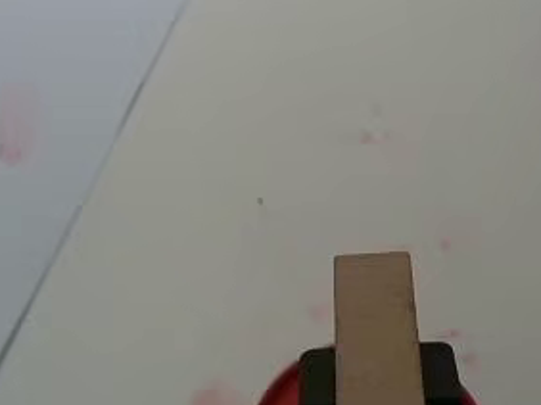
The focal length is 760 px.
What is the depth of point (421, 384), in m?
0.154
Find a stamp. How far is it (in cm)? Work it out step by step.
Location: (378, 357)
Opposite edges: (336, 375), (420, 369)
Apparent size = √((420 − 336)² + (375 − 369)²) = 84 px
True size ≈ 1.7 cm
Depth = focal length × true size / apparent size = 760 × 1.7 / 84 = 15.4 cm
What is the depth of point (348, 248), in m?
0.260
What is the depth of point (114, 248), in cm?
24.7
